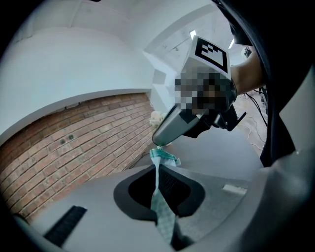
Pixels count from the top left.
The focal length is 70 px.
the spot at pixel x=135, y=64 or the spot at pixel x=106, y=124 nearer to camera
spot at pixel x=106, y=124
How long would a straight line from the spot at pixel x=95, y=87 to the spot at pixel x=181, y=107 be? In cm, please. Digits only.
70.6
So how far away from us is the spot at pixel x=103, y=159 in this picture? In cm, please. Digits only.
48.2
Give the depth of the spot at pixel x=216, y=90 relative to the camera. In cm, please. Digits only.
7.4
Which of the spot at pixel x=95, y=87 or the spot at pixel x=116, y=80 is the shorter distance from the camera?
spot at pixel x=95, y=87
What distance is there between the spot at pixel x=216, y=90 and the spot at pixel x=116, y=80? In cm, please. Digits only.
84.3
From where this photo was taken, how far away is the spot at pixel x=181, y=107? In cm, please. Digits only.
9.1
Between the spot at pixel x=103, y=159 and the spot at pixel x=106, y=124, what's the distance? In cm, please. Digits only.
29.3
